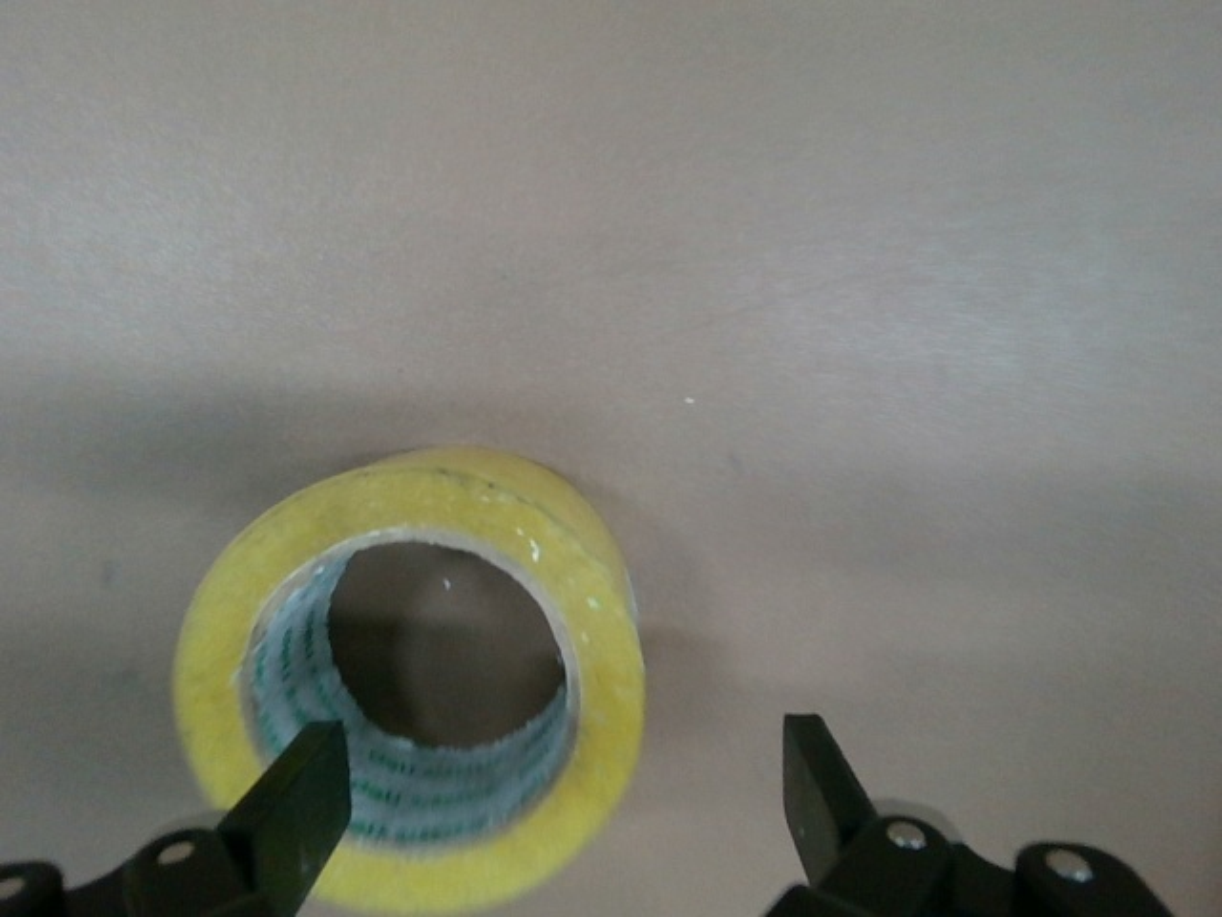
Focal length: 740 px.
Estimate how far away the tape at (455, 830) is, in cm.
16.8
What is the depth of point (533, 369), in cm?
20.5
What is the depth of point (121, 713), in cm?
21.4
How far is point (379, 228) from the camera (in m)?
0.200
